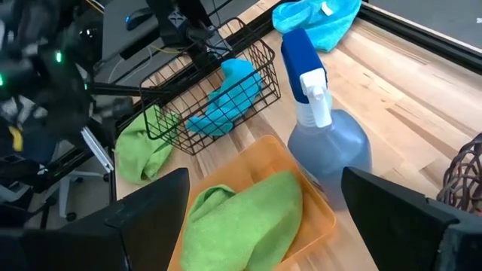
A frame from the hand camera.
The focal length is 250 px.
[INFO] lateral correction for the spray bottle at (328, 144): right
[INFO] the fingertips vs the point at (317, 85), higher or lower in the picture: lower
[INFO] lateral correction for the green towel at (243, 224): left
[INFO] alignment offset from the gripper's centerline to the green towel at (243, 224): left 1 centimeter / down 17 centimeters
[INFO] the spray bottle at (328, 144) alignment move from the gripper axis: right 9 centimeters / down 5 centimeters
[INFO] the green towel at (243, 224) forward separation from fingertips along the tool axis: 17 centimeters
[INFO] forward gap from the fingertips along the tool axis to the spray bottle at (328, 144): 17 centimeters
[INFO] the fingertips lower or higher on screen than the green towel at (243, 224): higher
